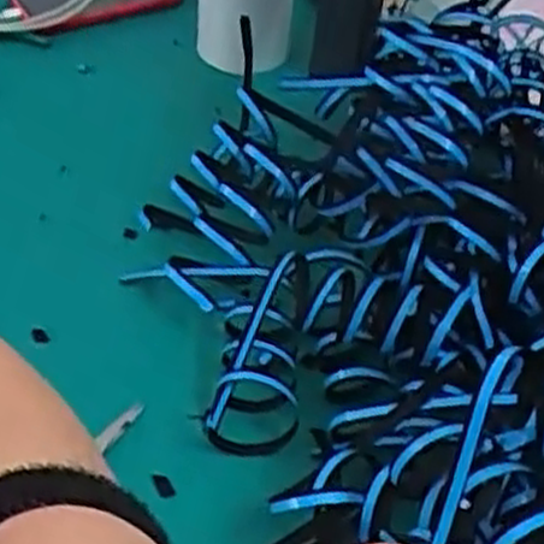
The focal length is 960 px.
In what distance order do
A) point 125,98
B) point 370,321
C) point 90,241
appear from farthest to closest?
point 125,98, point 90,241, point 370,321

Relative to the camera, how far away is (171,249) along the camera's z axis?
0.763 meters

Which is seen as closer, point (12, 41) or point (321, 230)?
point (321, 230)

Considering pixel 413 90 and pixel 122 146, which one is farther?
pixel 122 146

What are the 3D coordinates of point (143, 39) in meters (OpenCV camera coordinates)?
(-0.127, -0.230, 0.952)

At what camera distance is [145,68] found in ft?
3.005

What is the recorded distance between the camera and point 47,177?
0.814 m

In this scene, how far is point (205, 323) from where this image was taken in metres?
0.717

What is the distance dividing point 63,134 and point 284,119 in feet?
0.649

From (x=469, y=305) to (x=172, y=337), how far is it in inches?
8.72

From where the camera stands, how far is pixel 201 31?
0.926m

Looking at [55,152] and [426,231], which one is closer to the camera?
[426,231]

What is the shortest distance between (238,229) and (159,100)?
0.198 meters

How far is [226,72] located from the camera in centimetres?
93.1

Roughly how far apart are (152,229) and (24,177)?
0.128 m

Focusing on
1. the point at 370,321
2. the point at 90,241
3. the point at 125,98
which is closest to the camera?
the point at 370,321

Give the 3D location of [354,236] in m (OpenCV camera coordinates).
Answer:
(0.063, -0.027, 0.740)

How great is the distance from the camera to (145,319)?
2.397 feet

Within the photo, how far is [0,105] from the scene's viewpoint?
2.849ft

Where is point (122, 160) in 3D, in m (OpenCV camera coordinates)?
(-0.125, -0.093, 0.805)

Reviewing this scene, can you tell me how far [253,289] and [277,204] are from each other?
72mm

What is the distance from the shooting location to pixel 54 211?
2.582 ft

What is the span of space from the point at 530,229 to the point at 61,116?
43.2cm
